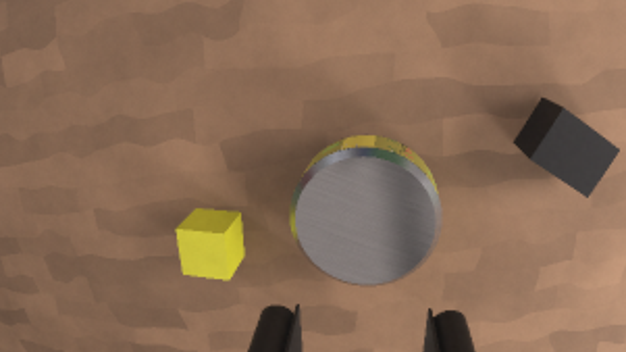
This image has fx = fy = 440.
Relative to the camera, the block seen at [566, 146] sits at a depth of 20.4 centimetres.
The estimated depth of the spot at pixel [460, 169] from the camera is 25.3 centimetres.
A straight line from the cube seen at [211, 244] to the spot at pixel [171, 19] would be 13.9 centimetres long.
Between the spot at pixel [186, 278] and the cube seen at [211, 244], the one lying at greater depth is the spot at pixel [186, 278].
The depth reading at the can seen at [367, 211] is 23.4 centimetres.
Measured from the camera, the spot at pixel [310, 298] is 30.1 centimetres away.
